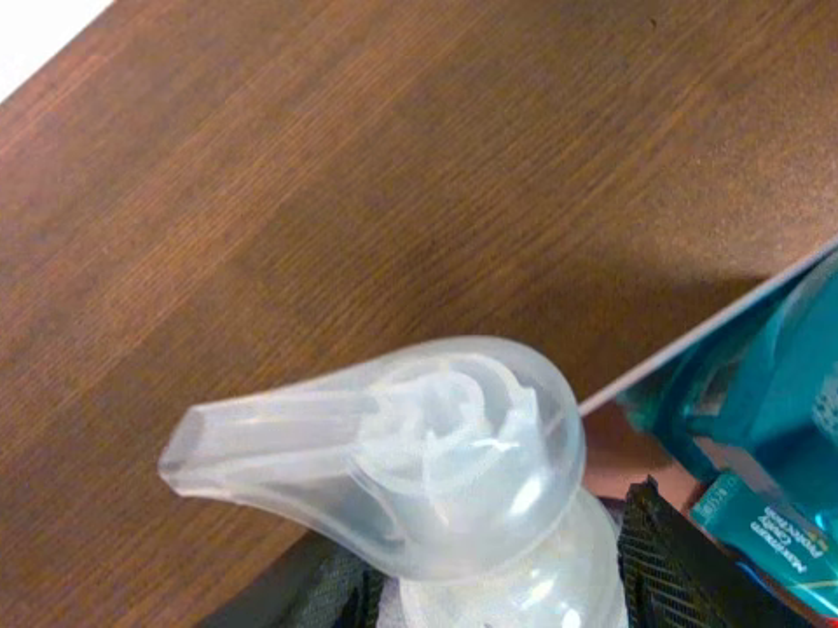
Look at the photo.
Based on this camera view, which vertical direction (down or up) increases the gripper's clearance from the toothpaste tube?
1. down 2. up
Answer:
2. up
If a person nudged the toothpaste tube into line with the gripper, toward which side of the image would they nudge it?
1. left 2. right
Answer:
1. left
